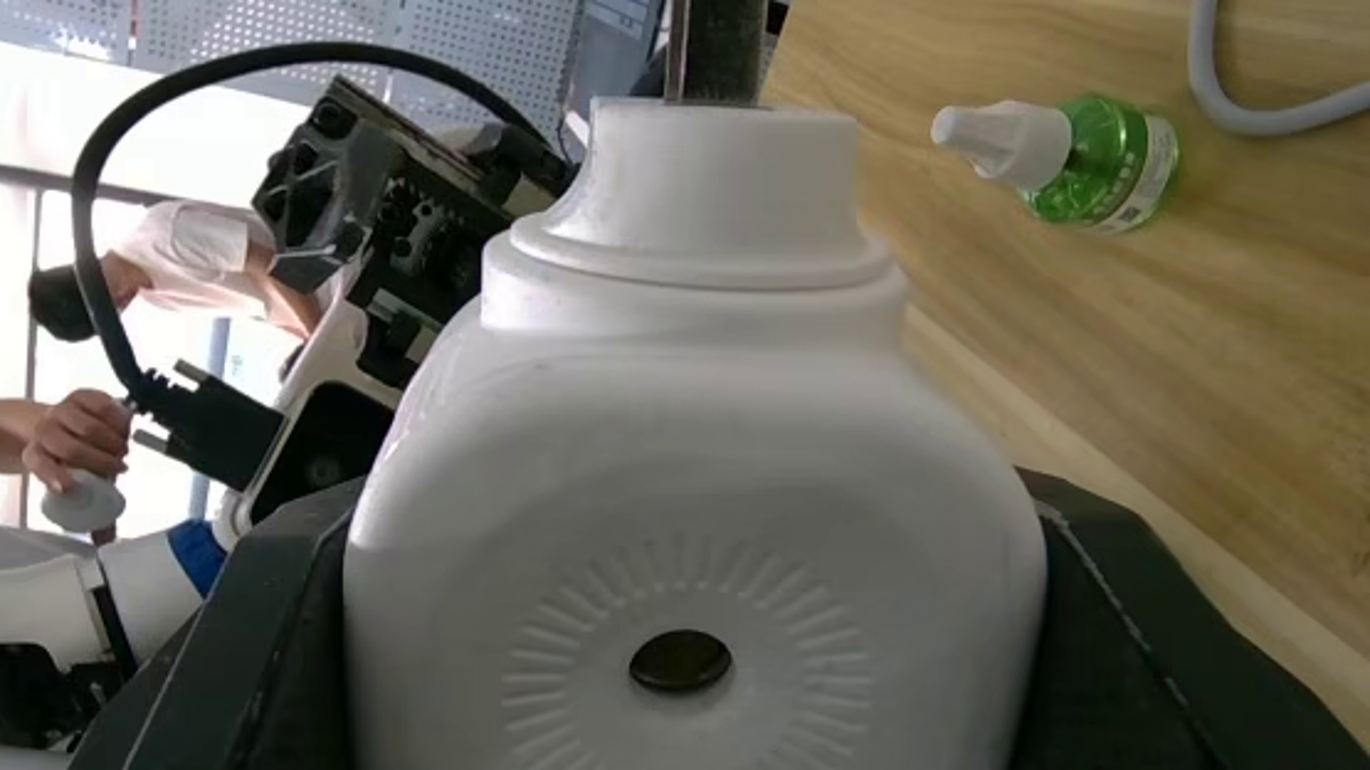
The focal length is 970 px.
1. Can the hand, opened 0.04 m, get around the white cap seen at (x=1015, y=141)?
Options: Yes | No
Yes
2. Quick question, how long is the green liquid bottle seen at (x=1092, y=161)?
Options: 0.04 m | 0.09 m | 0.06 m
0.09 m
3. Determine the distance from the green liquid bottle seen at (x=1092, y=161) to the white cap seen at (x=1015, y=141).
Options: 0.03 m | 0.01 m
0.03 m
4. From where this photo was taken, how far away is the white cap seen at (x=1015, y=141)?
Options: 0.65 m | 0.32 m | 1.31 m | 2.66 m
0.32 m
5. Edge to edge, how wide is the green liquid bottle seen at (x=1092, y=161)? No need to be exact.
0.04 m
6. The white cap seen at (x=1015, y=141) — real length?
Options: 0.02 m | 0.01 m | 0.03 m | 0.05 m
0.05 m
